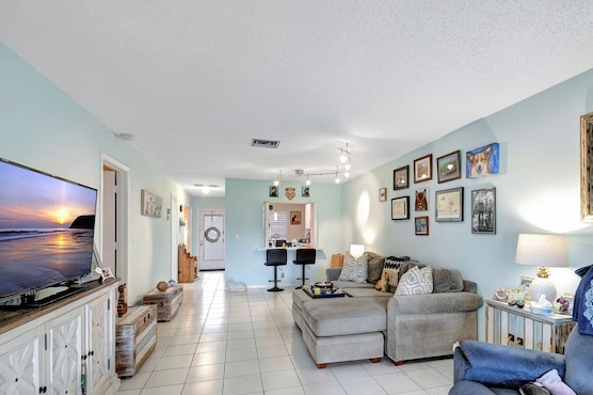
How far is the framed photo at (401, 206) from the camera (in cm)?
468.8
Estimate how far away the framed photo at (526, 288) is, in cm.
260.4
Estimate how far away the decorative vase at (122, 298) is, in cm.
315.8
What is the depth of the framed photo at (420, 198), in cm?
416.8
